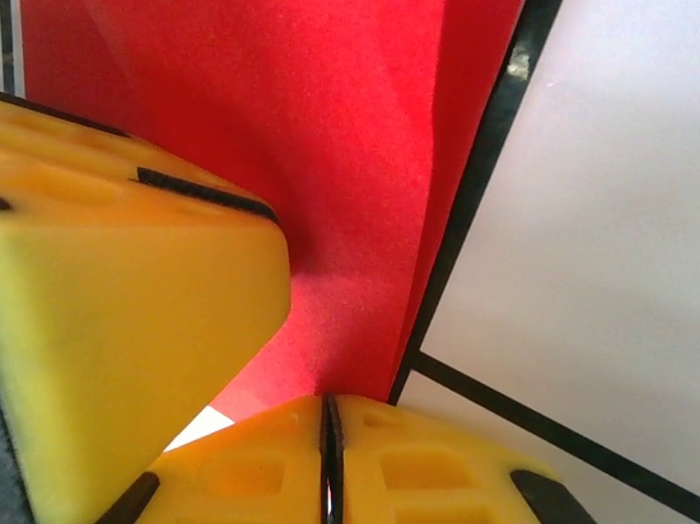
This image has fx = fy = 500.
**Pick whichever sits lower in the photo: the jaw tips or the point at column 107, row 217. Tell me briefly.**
In the photo, the jaw tips appear lower than the point at column 107, row 217.

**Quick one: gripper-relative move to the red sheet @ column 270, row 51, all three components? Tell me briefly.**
About 0.4 in left, 2.5 in up and 0.4 in forward.

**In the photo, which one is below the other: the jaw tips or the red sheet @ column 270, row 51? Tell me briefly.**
The jaw tips appear below the red sheet @ column 270, row 51 in the photo.

